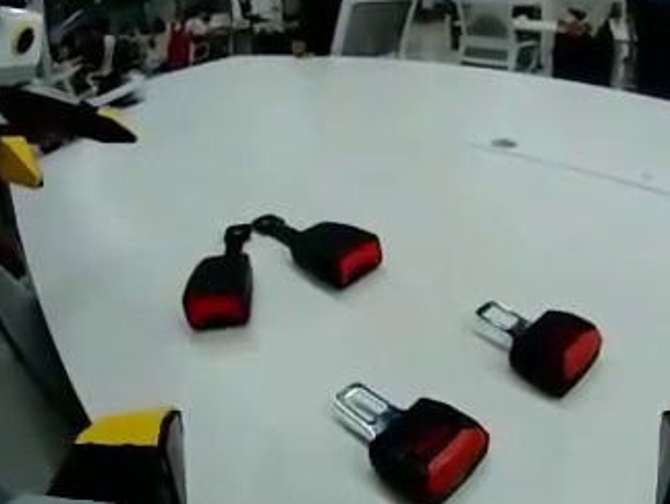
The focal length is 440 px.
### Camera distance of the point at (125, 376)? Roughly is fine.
30 cm

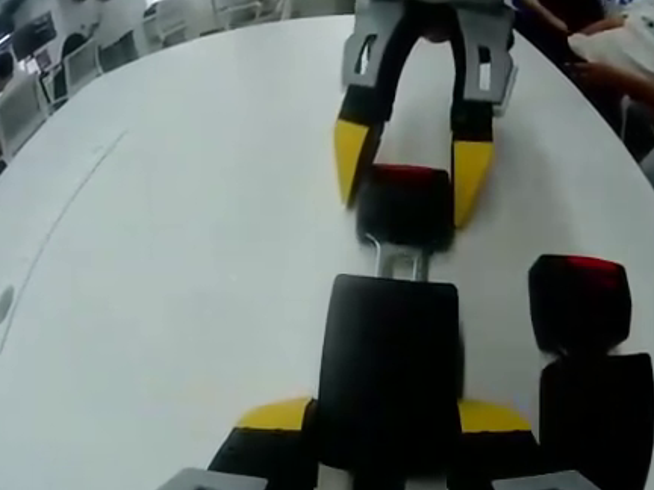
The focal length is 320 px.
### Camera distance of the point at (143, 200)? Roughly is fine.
23 cm

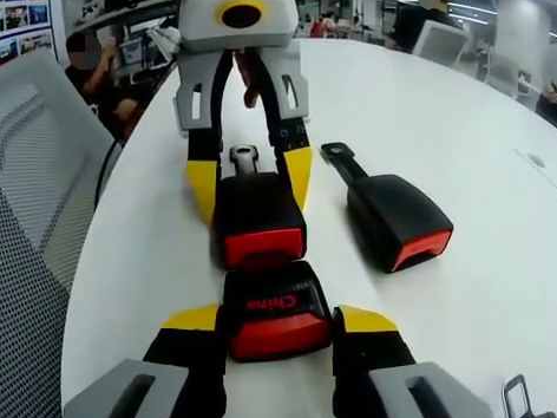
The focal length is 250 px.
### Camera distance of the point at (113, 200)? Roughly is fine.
22 cm

